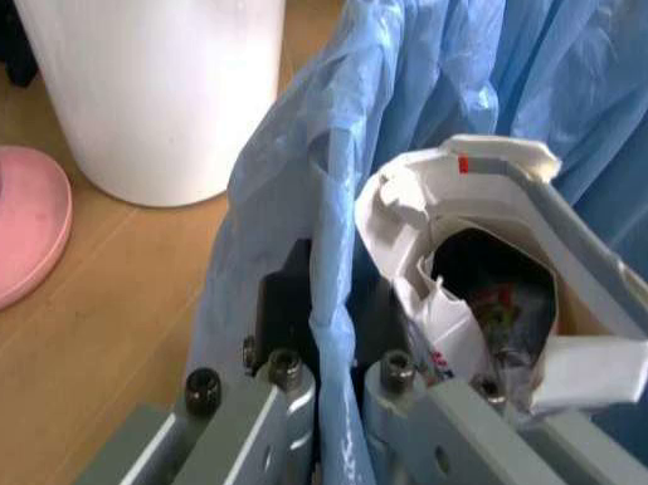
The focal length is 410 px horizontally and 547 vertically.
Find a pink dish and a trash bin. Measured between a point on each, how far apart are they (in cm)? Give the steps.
Pink dish: at (23, 233), depth ≈ 55.7 cm
Trash bin: at (156, 53), depth ≈ 44.8 cm
Gap across the image ≈ 26.0 cm
Depth gap = 55.7 - 44.8 = 10.9 cm
Total distance = √(gap across the image² + depth gap²) = √(26.0² + 10.9²) = 28.2 cm
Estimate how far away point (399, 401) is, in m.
0.088
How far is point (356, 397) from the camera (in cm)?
10.0
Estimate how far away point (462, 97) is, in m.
0.159
